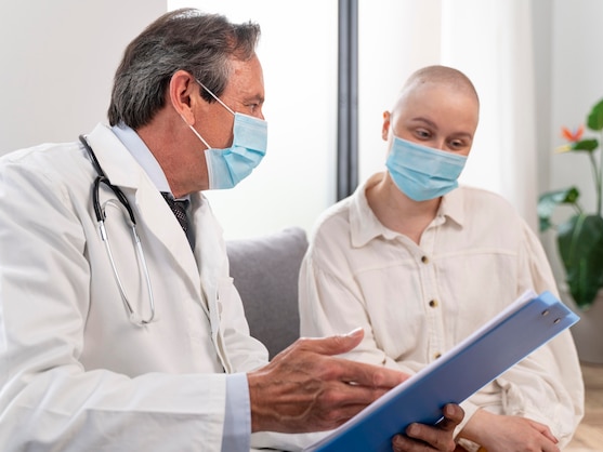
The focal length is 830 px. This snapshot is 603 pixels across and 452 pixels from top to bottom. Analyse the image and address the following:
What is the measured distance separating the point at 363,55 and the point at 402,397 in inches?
125

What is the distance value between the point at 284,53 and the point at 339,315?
2188 millimetres

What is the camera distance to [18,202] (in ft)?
3.98

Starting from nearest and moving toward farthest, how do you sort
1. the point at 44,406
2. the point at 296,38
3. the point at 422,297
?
the point at 44,406
the point at 422,297
the point at 296,38

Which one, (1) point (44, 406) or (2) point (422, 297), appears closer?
(1) point (44, 406)

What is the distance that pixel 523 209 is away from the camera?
419 centimetres

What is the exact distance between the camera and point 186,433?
3.69ft

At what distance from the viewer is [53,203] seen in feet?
4.12

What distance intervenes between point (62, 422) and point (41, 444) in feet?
0.12

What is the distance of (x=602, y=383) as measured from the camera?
3.99 meters

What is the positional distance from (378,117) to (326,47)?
44 centimetres

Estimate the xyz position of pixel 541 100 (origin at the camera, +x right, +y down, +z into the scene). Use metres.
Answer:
(1.42, -0.74, 4.94)

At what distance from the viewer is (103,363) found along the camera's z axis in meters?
1.29

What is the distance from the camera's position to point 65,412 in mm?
1086

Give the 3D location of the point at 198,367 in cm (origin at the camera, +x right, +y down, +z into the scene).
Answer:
(-17, 24, 139)

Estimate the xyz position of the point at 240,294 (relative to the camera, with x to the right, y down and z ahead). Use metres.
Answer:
(-0.16, 0.18, 2.18)

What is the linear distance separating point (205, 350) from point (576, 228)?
3229mm

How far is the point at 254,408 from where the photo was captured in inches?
44.6

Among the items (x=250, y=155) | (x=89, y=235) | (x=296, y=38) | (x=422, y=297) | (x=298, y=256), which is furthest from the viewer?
(x=296, y=38)

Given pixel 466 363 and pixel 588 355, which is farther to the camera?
pixel 588 355

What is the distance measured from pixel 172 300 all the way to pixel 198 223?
0.27m

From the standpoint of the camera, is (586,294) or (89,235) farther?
(586,294)

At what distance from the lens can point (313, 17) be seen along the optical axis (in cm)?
393
